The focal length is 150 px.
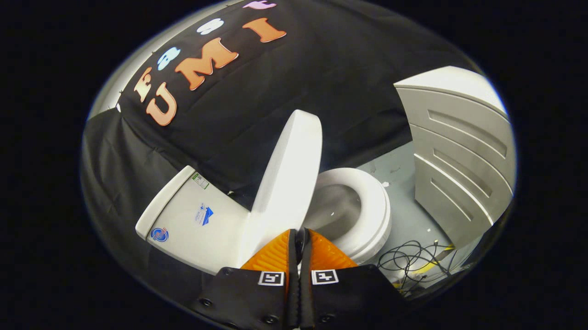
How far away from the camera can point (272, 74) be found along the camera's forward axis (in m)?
0.72

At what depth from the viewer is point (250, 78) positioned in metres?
0.72

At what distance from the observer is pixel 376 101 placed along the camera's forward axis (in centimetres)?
86.0

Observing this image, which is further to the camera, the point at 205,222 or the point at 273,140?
the point at 273,140

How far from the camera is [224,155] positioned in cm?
103.9

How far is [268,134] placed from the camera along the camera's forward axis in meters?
0.97

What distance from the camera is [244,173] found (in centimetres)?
116.5

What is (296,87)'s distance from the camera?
31.16 inches

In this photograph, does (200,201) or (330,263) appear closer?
(330,263)

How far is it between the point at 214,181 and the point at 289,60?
1.23 m

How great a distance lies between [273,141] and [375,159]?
0.78m

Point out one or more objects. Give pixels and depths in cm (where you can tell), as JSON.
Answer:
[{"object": "tank", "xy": [188, 220], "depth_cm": 34.3}, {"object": "white toilet lid", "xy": [289, 174]}, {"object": "seat ring", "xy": [374, 206]}, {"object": "grey floor", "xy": [399, 169], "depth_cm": 84.0}, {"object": "white cabinet", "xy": [459, 151]}]

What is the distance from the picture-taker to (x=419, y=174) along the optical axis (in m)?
0.45

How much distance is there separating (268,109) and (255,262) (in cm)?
95.1

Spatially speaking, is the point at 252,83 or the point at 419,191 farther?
the point at 252,83

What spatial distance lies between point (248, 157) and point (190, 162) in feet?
1.79

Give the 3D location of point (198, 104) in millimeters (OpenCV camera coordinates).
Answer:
(-684, -523, 761)

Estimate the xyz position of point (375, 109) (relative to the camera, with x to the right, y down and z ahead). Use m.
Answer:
(0.559, -0.512, 0.901)
